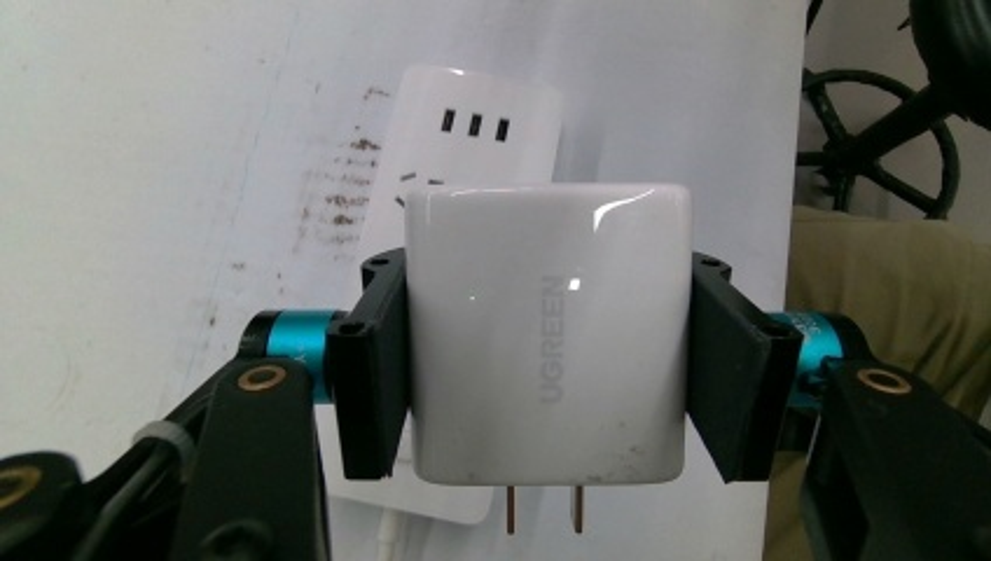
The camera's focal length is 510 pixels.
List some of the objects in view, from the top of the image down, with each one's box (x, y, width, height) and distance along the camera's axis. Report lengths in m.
black office chair: [797, 0, 194, 220], 0.523 m
white power strip: [318, 68, 243, 456], 0.256 m

